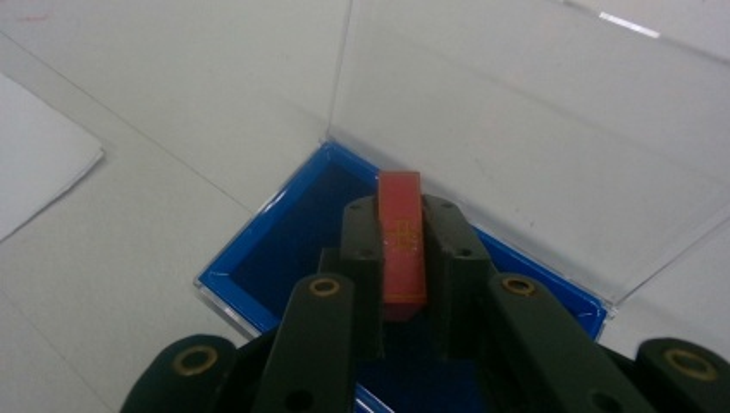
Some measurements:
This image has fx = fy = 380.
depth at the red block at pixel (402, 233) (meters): 0.09
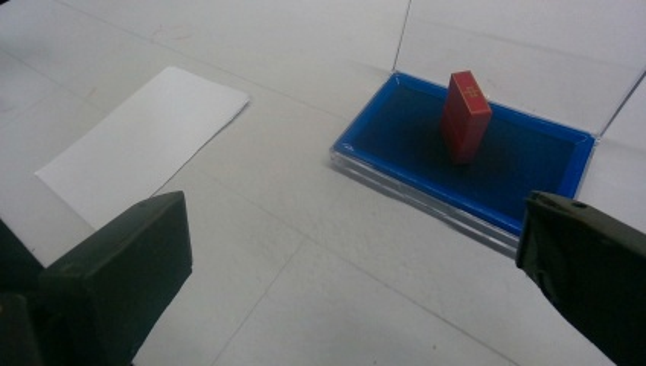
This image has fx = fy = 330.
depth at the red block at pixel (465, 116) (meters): 0.17
